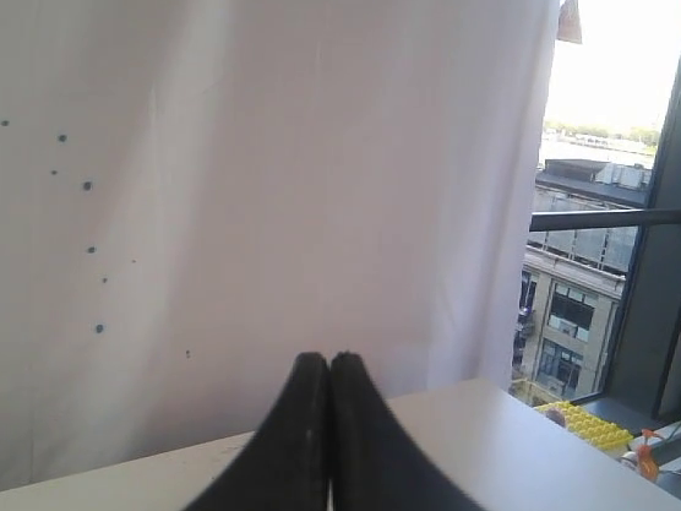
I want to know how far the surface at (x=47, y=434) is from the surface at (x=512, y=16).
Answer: about 85.1cm
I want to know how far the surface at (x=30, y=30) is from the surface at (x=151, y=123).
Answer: about 14.8cm
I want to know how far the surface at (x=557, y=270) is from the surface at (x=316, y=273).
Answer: about 222.2cm
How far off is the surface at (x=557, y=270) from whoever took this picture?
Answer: about 282.5cm
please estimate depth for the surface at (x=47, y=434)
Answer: about 72.5cm
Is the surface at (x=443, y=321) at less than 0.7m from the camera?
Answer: no
